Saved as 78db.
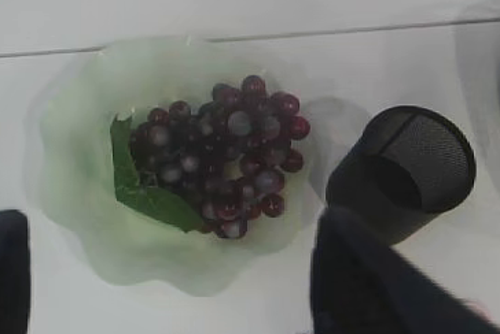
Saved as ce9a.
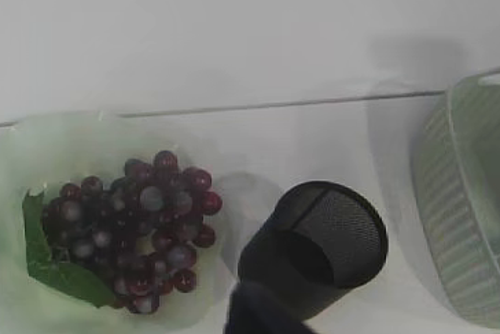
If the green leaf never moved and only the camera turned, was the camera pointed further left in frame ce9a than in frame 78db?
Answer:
No.
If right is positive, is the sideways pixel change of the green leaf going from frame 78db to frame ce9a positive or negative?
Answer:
Negative.
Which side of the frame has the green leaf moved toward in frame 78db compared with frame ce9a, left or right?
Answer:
Right.
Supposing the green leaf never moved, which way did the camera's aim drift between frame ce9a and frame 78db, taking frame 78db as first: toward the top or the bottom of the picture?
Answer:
The top.
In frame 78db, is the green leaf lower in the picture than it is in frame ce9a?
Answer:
No.
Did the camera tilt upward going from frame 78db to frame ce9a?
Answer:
Yes.
